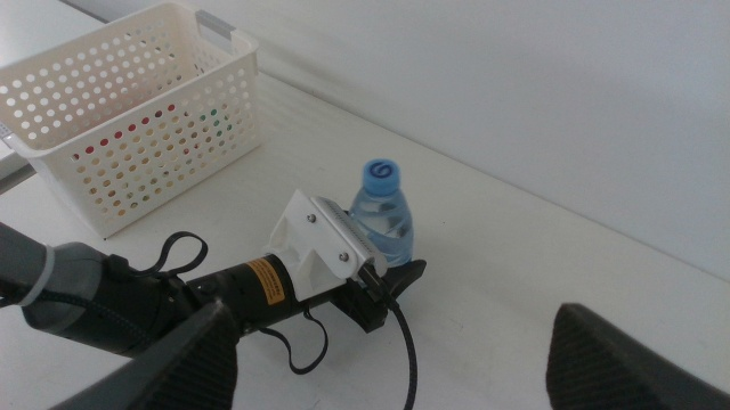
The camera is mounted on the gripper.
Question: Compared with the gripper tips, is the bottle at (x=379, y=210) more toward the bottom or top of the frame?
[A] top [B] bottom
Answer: A

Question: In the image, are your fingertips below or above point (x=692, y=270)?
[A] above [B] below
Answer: B

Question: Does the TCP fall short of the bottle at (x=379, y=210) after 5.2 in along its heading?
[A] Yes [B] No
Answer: A

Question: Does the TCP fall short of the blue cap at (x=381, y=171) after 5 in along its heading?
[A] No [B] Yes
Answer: B

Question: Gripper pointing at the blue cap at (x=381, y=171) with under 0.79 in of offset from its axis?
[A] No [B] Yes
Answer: A

